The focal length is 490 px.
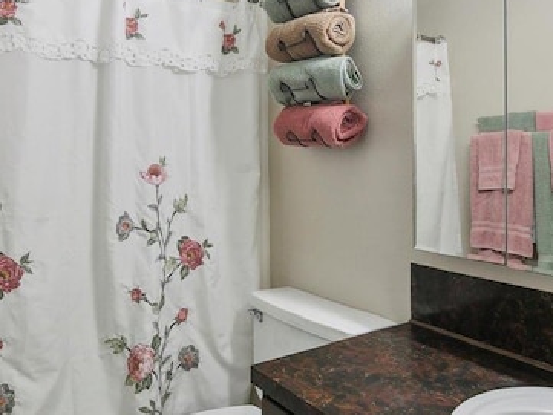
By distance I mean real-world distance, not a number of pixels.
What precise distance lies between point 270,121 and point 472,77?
37.9 inches

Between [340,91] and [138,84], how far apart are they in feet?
2.37

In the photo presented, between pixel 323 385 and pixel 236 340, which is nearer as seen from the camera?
pixel 323 385

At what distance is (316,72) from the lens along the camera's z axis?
4.92 feet

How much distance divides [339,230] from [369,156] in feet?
0.96

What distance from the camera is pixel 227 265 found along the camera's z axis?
6.40 feet

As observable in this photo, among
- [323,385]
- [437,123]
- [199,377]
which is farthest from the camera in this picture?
[199,377]

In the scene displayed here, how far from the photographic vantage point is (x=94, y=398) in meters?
1.70

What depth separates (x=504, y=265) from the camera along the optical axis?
1221 millimetres

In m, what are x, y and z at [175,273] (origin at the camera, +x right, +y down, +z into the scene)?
(-0.37, 0.24, 1.83)

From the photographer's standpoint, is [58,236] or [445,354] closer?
[445,354]

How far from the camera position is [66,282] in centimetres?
163

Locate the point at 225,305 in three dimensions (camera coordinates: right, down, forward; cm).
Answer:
(-20, 38, 196)

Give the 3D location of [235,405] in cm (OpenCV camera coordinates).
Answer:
(-17, 78, 203)

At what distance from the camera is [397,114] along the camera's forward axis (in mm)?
1468

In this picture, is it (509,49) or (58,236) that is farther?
(58,236)

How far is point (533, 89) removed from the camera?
1.12 m

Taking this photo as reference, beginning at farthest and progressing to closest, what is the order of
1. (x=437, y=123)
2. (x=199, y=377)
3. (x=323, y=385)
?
(x=199, y=377)
(x=437, y=123)
(x=323, y=385)

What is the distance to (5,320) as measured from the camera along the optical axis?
155 centimetres

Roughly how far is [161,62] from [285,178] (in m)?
0.65

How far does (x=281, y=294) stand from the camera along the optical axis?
1883 millimetres

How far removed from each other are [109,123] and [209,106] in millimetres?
394

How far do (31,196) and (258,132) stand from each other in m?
0.87
